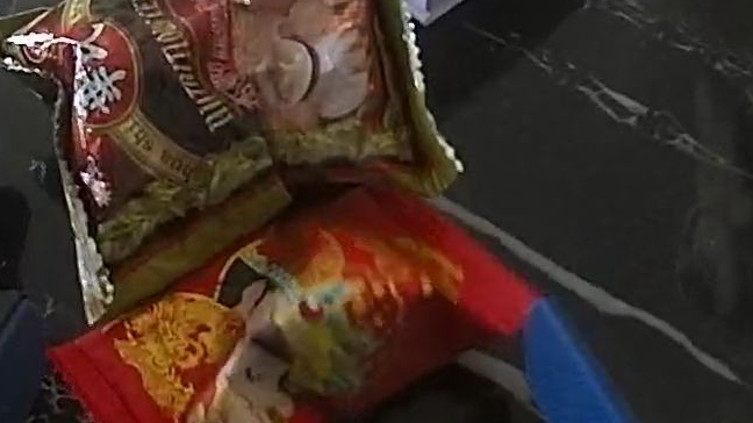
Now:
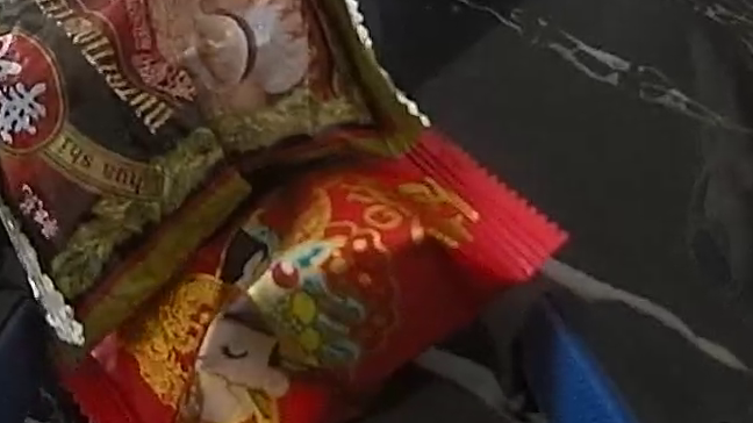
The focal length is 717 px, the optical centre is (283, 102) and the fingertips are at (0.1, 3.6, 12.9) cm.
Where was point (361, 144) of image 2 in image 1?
[398, 178]
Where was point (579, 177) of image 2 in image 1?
[589, 207]
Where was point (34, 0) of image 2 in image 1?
out of view
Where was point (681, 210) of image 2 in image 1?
[674, 244]
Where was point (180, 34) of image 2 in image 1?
[255, 51]
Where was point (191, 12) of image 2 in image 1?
[268, 33]
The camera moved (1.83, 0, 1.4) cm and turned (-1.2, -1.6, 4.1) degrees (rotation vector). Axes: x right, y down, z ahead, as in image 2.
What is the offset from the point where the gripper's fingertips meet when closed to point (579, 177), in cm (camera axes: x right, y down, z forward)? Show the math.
In image 1: (589, 207)
Lens distortion: too large to triangulate
Depth ≈ 13.9 cm
Right of the camera ≈ 6.1 cm
Down from the camera ≈ 1.6 cm
From the fingertips = (right, down, depth) - fingertips = (6.1, 1.6, 13.9) - (0.1, 3.6, 12.9) = (6.0, -2.0, 1.0) cm
Would the fingertips close on that exact spot? no
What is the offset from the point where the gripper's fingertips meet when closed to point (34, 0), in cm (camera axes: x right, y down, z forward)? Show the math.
In image 1: out of view, so can't triangulate
Depth ≈ 13.1 cm
Right of the camera ≈ -4.8 cm
Down from the camera ≈ -2.0 cm
From the fingertips = (right, down, depth) - fingertips = (-4.8, -2.0, 13.1) - (0.1, 3.6, 12.9) = (-4.9, -5.6, 0.2) cm
Would the fingertips close on that exact spot? no
